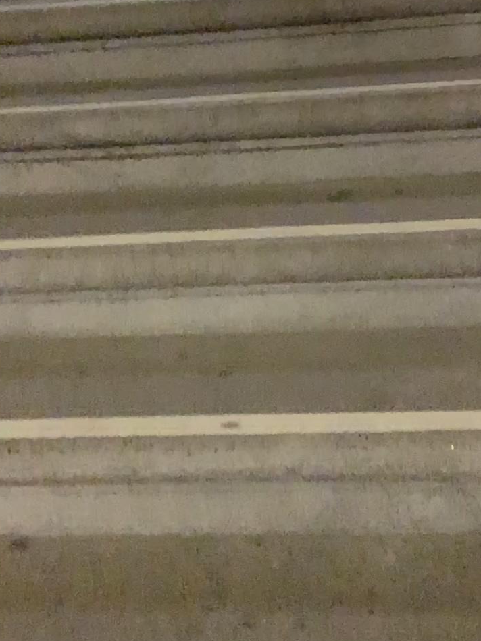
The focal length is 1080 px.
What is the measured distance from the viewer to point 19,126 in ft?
6.37

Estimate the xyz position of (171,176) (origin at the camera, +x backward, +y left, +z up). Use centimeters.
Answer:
(-184, 12, 25)

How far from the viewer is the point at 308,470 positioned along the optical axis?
1.33m

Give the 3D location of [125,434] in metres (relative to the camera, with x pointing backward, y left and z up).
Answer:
(-1.35, 0.14, -0.14)

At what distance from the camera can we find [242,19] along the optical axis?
2.11 meters

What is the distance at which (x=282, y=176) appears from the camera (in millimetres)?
1814

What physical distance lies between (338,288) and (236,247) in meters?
0.16

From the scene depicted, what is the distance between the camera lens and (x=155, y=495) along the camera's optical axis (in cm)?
141

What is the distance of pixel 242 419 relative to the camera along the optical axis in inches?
53.2

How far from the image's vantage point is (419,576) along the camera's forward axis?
1.27 metres

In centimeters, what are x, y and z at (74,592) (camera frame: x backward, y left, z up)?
(-131, 20, -32)

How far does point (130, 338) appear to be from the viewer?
163cm

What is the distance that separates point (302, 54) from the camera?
202cm
